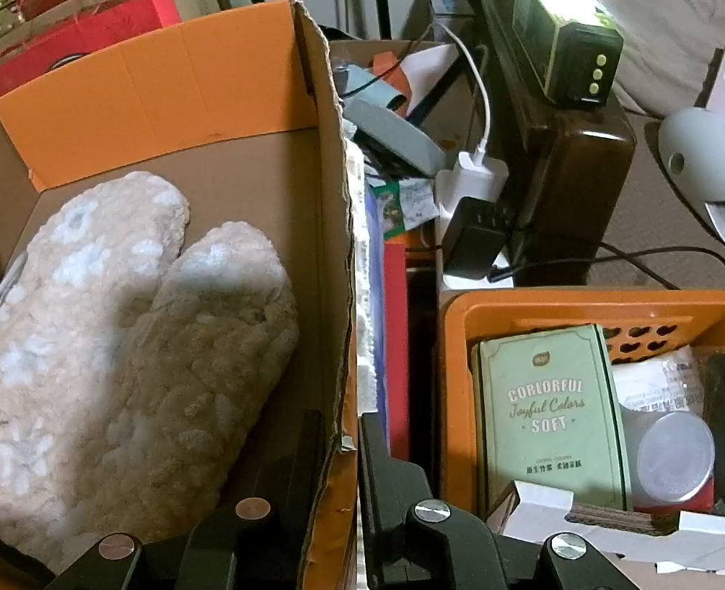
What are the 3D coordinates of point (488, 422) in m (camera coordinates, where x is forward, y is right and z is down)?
(0.238, 0.072, 0.071)

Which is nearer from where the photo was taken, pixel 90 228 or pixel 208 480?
pixel 208 480

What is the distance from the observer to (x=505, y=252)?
0.429m

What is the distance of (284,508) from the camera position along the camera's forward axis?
3.18 inches

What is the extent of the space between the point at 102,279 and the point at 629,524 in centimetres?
26.8

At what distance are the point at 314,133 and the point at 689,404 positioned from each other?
0.327m

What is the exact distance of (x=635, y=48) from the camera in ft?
1.700

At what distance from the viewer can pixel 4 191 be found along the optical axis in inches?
9.69

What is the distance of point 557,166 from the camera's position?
1.062ft

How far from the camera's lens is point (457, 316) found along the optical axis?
0.276 meters

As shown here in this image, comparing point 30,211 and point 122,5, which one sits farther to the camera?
point 122,5

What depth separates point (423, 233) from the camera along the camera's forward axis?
462mm

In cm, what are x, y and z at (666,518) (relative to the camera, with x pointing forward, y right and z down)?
(14.2, 13.4, 9.5)

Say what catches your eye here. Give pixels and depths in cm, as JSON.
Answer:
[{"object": "lit lamp", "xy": [566, 24], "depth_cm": 26.4}, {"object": "green box", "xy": [552, 406], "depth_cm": 22.9}, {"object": "orange basket", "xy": [588, 305], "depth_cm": 26.7}]

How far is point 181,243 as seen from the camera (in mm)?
223

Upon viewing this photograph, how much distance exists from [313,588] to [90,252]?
0.200 meters

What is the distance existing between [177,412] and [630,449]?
229 millimetres
